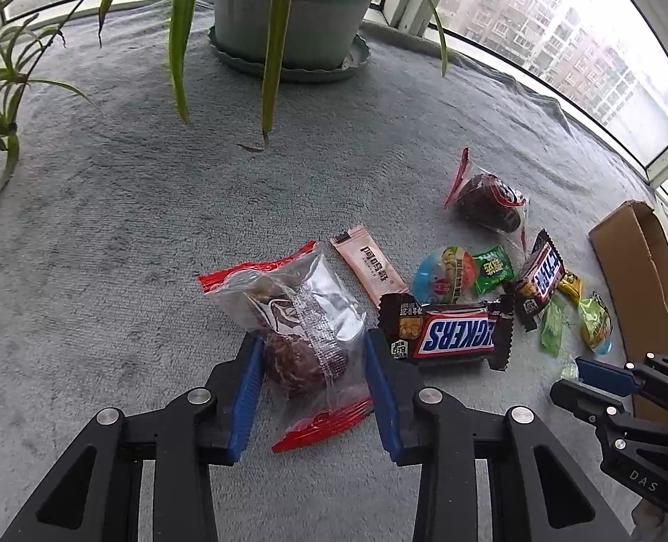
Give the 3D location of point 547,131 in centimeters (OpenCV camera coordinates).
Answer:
(30.8, -19.1, 33.6)

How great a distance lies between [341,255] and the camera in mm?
161

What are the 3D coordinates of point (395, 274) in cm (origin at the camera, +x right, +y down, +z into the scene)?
(3.2, 0.2, 16.4)

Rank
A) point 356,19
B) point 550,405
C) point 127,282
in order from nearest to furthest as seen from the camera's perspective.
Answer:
point 127,282 → point 550,405 → point 356,19

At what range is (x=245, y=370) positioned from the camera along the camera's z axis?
87 mm

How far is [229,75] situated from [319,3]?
0.093m

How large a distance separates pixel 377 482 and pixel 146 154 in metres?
0.217

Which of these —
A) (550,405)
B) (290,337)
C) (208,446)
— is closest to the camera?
(208,446)

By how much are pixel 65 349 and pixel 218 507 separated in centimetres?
9.9

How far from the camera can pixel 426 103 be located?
9.99 inches

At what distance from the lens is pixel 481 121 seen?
10.76 inches

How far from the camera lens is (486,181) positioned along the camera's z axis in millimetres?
180

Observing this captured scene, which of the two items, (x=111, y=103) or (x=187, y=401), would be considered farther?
(x=111, y=103)

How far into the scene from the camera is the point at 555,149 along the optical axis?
1.040 ft

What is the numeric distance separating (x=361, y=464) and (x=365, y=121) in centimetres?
22.0

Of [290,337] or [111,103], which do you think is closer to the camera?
[290,337]

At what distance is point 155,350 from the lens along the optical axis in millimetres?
118

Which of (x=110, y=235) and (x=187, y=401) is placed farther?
(x=110, y=235)

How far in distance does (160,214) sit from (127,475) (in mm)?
129

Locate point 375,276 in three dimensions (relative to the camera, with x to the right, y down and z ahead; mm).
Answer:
(21, 3, 158)

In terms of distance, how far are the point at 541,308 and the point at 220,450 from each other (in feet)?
0.618

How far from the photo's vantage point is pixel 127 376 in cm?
10.9

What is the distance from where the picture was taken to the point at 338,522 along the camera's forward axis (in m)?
0.107
